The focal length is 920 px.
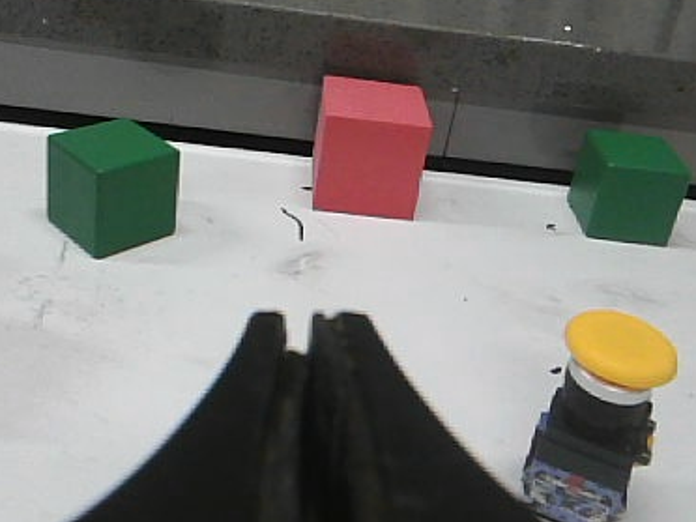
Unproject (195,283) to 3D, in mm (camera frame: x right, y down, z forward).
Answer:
(-74, 11, 448)

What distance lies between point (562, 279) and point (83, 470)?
0.902ft

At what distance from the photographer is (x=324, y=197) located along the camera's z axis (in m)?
0.52

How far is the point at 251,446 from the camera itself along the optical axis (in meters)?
0.09

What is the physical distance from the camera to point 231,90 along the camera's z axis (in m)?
0.56

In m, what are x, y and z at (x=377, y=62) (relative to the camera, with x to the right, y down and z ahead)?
(0.018, -0.121, 0.552)

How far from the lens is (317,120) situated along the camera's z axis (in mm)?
578

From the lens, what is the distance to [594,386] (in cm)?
32.6

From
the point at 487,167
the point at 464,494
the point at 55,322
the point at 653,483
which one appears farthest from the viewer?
the point at 487,167

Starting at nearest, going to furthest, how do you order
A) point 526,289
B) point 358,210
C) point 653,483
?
point 653,483, point 526,289, point 358,210

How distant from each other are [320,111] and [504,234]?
0.13 metres

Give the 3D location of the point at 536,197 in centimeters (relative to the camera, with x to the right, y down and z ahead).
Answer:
(11.9, -4.0, 58.2)

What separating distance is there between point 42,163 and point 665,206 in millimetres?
360

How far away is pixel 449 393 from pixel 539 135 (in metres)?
0.24

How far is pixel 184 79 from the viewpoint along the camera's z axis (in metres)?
0.56

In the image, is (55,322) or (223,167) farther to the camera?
(223,167)

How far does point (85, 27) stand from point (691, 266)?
380 mm

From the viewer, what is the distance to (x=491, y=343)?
44.4 cm

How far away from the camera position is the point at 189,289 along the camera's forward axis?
0.44 m

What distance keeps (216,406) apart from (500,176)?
525 mm

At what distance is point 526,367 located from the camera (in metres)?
0.43

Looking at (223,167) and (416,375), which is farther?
(223,167)
